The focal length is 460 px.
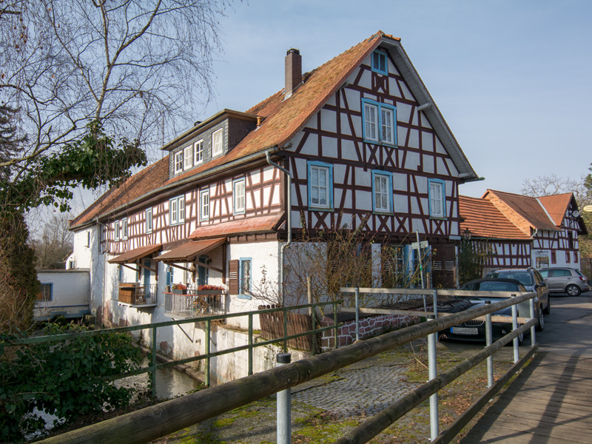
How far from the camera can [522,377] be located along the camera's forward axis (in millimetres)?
5939

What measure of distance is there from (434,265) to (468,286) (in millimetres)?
5116

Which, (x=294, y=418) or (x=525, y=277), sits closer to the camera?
(x=294, y=418)

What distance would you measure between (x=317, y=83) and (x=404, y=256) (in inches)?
283

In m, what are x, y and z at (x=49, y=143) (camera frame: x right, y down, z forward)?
(-3.81, -1.22, 7.03)

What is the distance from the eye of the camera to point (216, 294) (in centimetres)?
1576

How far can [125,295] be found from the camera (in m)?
22.4

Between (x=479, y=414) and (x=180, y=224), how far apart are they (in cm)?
1723

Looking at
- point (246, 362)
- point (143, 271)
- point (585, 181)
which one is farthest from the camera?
point (585, 181)

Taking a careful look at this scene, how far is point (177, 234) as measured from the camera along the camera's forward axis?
20.5 m

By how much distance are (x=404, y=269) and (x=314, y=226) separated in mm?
3872

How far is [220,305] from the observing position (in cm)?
1611

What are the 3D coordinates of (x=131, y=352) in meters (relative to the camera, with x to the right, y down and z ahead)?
(-2.19, 1.73, 6.07)

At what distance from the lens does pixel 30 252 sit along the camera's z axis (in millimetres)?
17723

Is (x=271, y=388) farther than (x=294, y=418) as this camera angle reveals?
No

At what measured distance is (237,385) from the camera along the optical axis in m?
1.72

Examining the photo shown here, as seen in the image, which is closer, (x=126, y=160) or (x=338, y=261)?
(x=126, y=160)

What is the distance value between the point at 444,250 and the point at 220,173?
30.4 ft

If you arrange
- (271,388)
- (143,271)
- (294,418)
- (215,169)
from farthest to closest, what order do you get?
(143,271), (215,169), (294,418), (271,388)

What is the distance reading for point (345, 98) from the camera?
1603 centimetres

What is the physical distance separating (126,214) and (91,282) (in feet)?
30.8

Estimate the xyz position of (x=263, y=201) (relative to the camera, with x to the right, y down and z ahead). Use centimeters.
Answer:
(-107, -66, 1485)

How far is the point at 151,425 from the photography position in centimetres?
142
